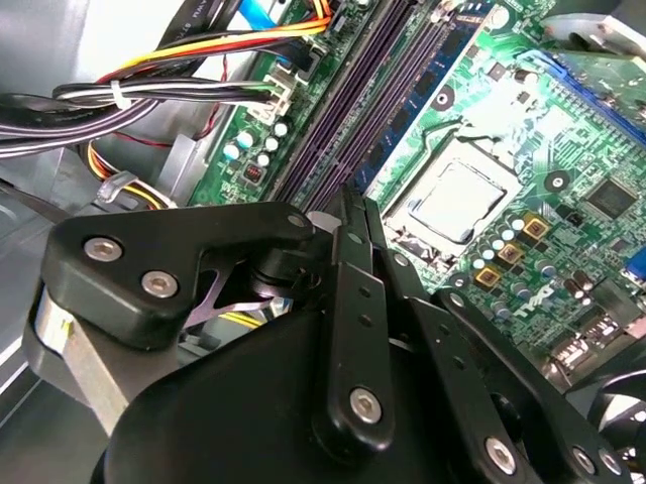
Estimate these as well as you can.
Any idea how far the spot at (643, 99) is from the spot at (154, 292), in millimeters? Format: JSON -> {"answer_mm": 164}
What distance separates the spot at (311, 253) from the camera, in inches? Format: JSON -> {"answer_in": 4.5}
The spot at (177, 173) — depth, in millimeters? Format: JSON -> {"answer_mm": 220}
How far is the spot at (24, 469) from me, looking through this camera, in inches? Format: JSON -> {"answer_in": 7.2}
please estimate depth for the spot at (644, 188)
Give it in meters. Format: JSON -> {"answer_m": 0.202}
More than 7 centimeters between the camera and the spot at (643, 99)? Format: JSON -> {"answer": true}
